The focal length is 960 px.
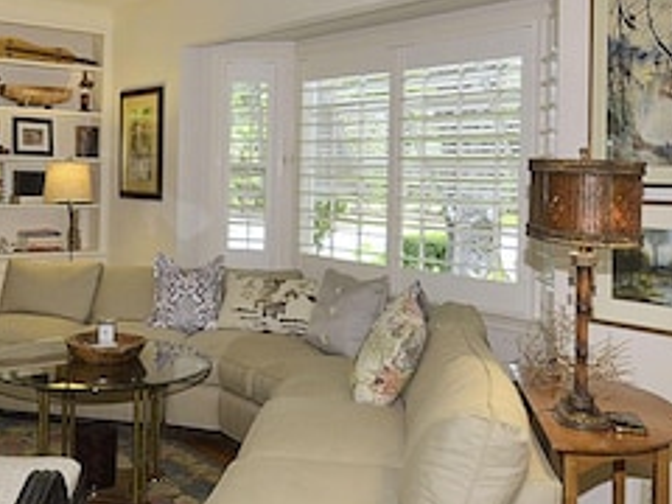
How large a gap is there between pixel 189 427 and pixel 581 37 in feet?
9.51

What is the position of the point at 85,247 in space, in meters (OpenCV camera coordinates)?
(-1.95, -0.03, 7.27)

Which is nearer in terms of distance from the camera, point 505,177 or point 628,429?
point 628,429

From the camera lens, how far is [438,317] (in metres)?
4.61

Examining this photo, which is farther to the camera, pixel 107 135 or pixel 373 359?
pixel 107 135

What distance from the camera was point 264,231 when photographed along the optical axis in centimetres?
643

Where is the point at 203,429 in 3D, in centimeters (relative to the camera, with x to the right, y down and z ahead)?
(-78, 103, 545)

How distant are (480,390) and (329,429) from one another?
0.99m

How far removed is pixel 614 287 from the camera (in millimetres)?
3847

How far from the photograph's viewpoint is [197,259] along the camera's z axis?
6611mm

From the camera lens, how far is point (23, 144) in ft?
22.6

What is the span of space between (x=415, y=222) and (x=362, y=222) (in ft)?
1.43

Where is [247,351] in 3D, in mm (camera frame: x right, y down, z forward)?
(-493, 548, 5224)

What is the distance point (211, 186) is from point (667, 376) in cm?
369

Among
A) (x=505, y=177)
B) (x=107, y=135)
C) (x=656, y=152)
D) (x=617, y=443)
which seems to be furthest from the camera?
(x=107, y=135)

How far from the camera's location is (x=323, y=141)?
6.18 meters

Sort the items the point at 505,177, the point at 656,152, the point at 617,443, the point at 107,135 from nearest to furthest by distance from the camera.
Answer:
the point at 617,443, the point at 656,152, the point at 505,177, the point at 107,135

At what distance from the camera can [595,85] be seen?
3915 millimetres

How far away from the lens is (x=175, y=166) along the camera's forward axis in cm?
666

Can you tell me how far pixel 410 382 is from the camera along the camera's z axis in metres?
4.21

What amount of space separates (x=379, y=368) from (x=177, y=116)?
308 centimetres

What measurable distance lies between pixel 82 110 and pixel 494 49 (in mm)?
3425
